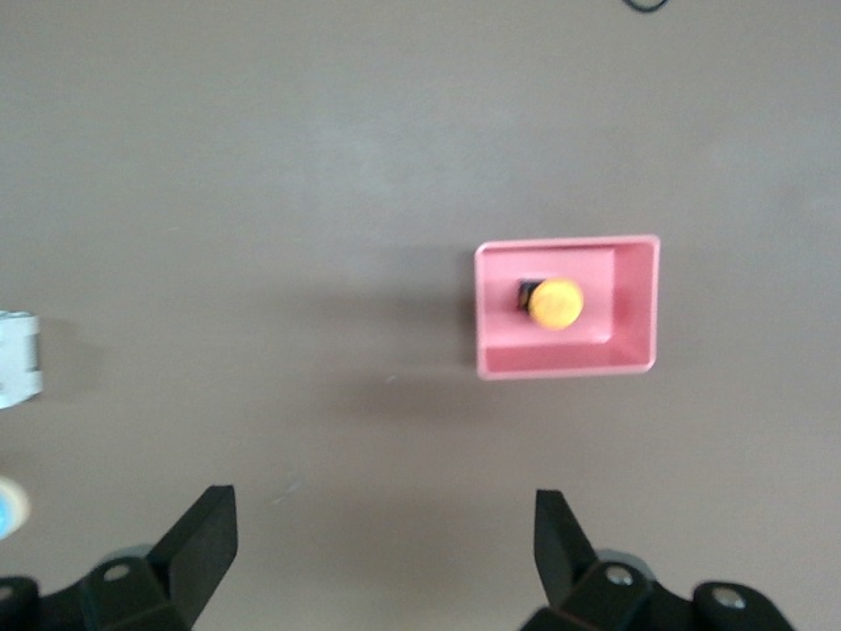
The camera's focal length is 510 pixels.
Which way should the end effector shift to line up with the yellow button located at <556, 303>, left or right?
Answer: right
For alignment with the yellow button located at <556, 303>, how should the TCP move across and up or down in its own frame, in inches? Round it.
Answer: 4 to the right / 2 up
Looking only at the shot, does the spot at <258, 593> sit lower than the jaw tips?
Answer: yes
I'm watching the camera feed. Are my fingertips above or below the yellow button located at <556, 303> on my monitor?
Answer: below
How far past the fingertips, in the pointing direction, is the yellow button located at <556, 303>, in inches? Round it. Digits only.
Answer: 9
